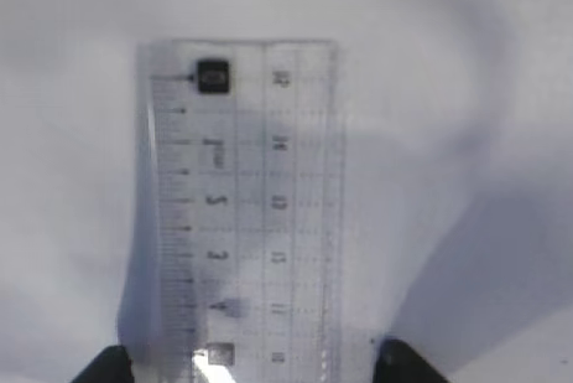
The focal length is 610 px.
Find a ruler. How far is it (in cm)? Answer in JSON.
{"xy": [243, 120], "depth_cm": 9.7}
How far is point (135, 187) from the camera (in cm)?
10.5
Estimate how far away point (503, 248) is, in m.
0.106
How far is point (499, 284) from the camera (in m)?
0.109
